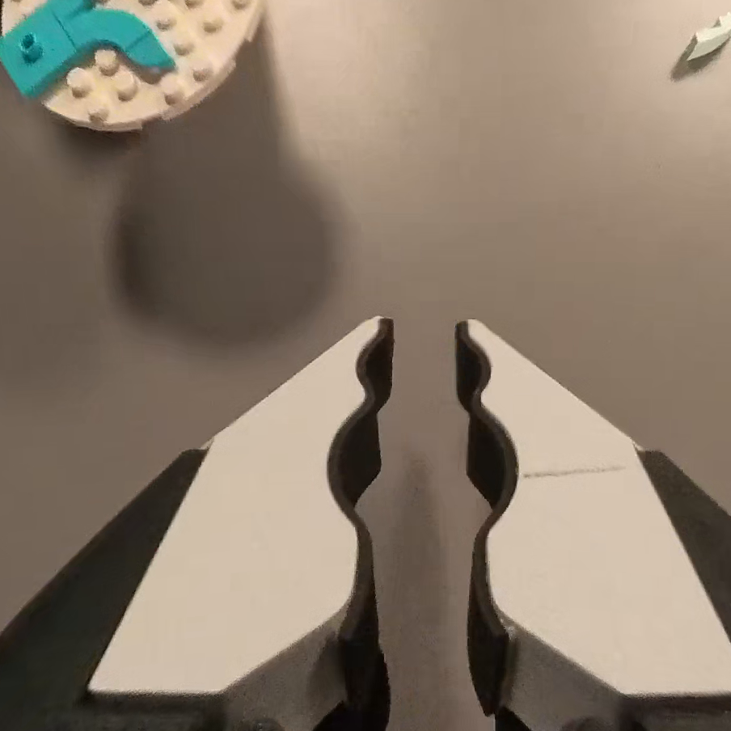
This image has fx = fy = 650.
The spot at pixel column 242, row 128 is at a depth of 202 mm.
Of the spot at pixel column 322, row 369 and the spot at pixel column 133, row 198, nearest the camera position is the spot at pixel column 322, row 369.
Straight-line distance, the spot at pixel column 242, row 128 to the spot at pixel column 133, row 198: 38 mm.
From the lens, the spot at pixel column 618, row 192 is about 184 mm away.
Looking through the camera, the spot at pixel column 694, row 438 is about 169 mm away.
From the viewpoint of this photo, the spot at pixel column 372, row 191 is 193 mm away.
